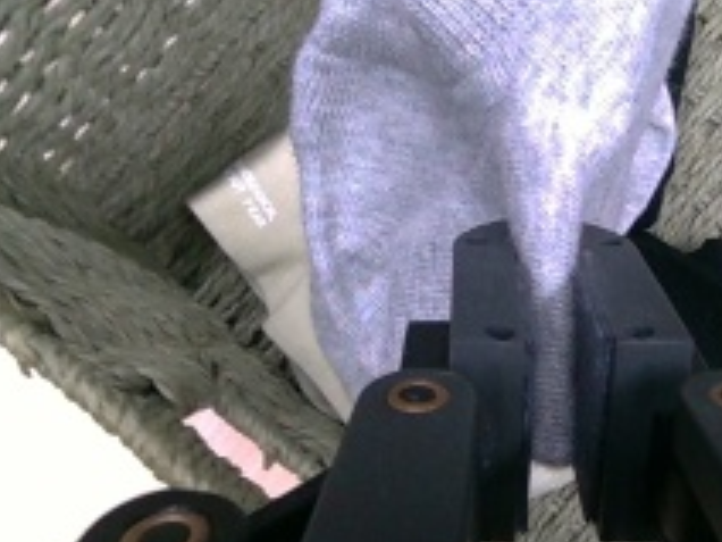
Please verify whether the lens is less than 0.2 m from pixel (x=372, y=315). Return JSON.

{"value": true}

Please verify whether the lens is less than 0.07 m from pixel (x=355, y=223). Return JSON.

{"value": false}

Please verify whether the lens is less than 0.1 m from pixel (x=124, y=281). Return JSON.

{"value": false}

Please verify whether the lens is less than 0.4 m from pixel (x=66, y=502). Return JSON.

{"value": true}

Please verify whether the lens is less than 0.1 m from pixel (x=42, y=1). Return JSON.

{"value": false}

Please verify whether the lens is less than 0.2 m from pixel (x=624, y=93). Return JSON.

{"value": true}

